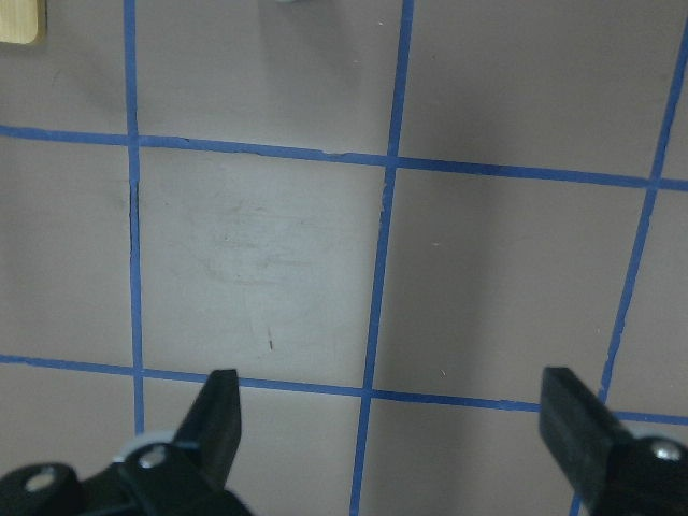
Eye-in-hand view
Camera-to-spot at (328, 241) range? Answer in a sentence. Along the camera's viewing axis, the spot at (328, 241) is 48.1 cm out.
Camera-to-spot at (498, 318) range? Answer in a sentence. Along the camera's viewing axis, the spot at (498, 318) is 49.6 cm out.
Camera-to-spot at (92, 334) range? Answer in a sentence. Along the camera's viewing axis, the spot at (92, 334) is 51.4 cm out.
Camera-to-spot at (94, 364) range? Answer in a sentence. Along the camera's viewing axis, the spot at (94, 364) is 52.4 cm out.
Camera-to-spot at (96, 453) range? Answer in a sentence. Along the camera's viewing axis, the spot at (96, 453) is 55.1 cm out.
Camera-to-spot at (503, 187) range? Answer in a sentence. Along the camera's viewing axis, the spot at (503, 187) is 46.3 cm out.
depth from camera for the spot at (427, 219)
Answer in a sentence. The range from the camera to the spot at (427, 219) is 47.3 cm.
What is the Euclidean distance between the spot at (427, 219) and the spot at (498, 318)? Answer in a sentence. The distance of the spot at (427, 219) from the spot at (498, 318) is about 12.3 cm.
